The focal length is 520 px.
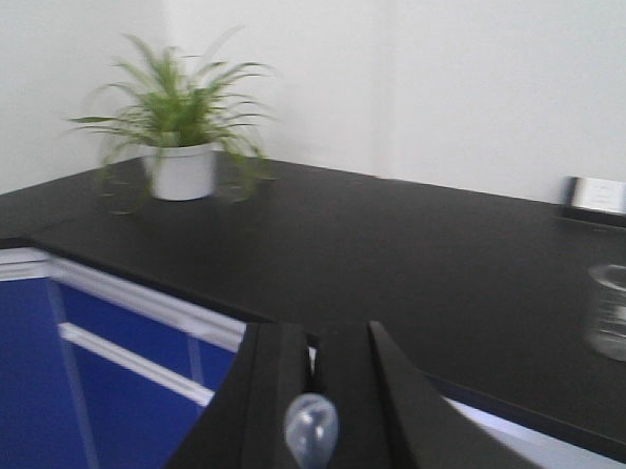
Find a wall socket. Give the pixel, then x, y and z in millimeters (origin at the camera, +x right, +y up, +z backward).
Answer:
(602, 196), at (585, 78, -1052)

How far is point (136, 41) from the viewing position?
1448 mm

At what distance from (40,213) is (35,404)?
40.7cm

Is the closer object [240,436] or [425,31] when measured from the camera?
[240,436]

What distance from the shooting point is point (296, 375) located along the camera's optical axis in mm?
96

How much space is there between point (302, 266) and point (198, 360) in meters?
0.233

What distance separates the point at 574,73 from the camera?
3.408 feet

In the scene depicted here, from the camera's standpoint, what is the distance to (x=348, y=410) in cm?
8.7

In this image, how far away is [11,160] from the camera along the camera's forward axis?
47.66 inches

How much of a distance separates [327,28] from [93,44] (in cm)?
61.3

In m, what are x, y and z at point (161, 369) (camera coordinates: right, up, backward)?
(-0.271, -0.242, -0.934)

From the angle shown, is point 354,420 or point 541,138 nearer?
point 354,420

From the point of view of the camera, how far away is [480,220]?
1047 millimetres

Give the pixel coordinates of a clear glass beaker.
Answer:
(618, 313)

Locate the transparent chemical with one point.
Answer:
[309, 428]

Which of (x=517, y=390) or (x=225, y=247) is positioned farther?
(x=225, y=247)

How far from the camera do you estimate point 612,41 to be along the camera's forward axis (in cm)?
98.7

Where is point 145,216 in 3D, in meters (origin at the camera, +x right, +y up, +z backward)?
(-0.353, 0.039, -1.095)

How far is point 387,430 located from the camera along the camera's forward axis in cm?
8.3

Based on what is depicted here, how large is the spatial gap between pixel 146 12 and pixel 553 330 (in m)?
1.358
